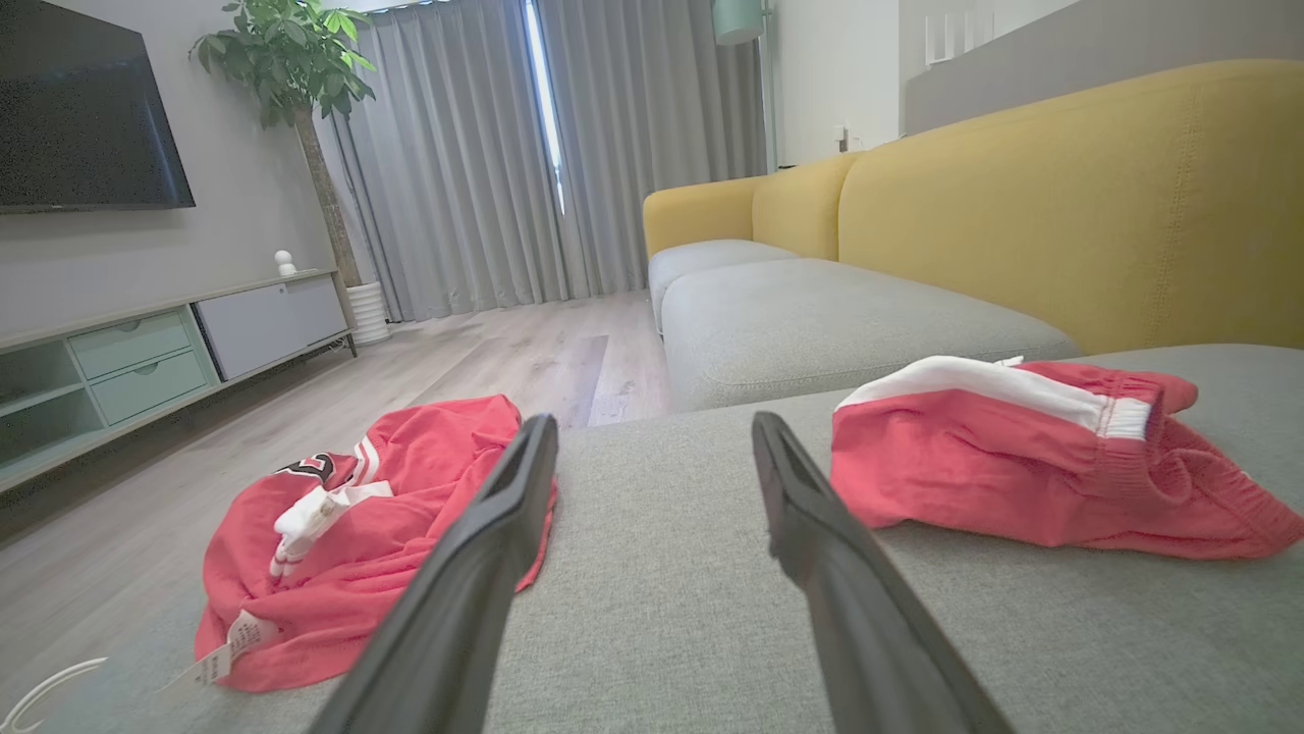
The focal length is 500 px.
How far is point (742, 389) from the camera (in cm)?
68.7
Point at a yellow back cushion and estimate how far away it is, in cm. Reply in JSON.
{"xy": [1097, 207], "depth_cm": 68.3}
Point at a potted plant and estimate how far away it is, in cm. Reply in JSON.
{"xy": [287, 54], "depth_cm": 245.3}
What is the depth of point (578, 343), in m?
2.441
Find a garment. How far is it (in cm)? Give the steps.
Position in the image: (1039, 452)
Opposite edges: (1062, 545), (1078, 364)
Span in the image = √((1078 - 1062)² + (545 - 364)²) = 182 px
Physical span ≈ 9.0 cm
Distance from the camera = focal length × physical span / span in the image = 500 × 9.0 / 182 = 24.7 cm
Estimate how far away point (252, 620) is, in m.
0.255
